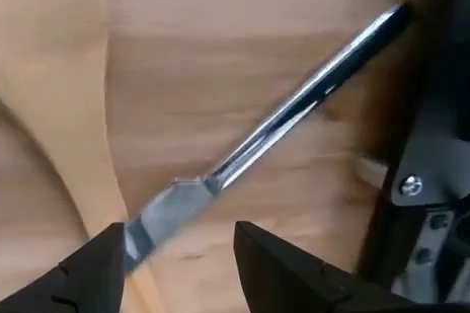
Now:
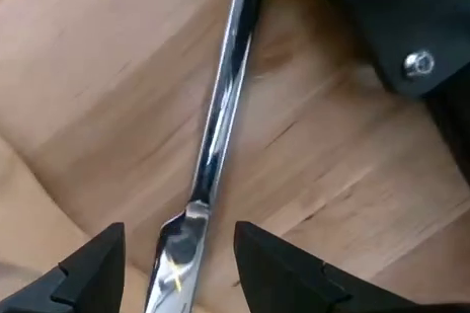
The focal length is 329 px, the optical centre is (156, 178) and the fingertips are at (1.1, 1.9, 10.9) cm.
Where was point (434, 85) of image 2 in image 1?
[406, 204]
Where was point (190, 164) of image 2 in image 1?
[227, 146]
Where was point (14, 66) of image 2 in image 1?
out of view
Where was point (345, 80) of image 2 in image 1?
[352, 162]
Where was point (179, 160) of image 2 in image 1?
[222, 135]
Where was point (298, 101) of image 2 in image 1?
[317, 154]
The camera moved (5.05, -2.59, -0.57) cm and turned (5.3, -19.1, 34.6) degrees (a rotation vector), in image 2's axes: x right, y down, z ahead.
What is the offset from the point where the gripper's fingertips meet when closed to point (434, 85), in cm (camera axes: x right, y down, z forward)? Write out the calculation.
In image 1: (406, 204)
Lens distortion: small
Corrected for the turn = (406, 204) rotated by (-5.3, 19.1, -34.6) degrees = (599, 3)
Disparity in x = 599 - 434 = 165 px
Pixels from centre = 599 - 156 = 443 px
Depth = (focal length · move right - pixels from centre · move ahead) / disparity = (329 · 5.05 - 443 · (-0.57)) / 165 = (1661.45 - (-252.51)) / 165 = 1913.96 / 165 = 11.6 cm
Right of the camera = (x - centre x) · depth / focal length = (434 - 156) · 11.6 / 329 = 9.8 cm
Down from the camera = (y - centre y) · depth / focal length = (85 - 178) · 11.6 / 329 = -3.3 cm
Offset = (right, down, depth) - fingertips = (9.8, -3.3, 11.6) - (1.1, 1.9, 10.9) = (8.7, -5.2, 0.7) cm
Would closing now pinch that exact spot? no
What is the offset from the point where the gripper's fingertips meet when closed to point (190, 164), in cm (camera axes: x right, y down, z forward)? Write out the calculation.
In image 1: (227, 146)
Lens distortion: small
Corrected for the turn = (227, 146) rotated by (-5.3, 19.1, -34.6) degrees = (320, 100)
Disparity in x = 320 - 190 = 130 px
Pixels from centre = 320 - 156 = 164 px
Depth = (focal length · move right - pixels from centre · move ahead) / disparity = (329 · 5.05 - 164 · (-0.57)) / 130 = (1661.45 - (-93.48)) / 130 = 1754.93 / 130 = 13.5 cm
Right of the camera = (x - centre x) · depth / focal length = (190 - 156) · 13.5 / 329 = 1.4 cm
Down from the camera = (y - centre y) · depth / focal length = (164 - 178) · 13.5 / 329 = -0.6 cm
Offset = (right, down, depth) - fingertips = (1.4, -0.6, 13.5) - (1.1, 1.9, 10.9) = (0.3, -2.5, 2.6) cm
Would closing now pinch that exact spot? no
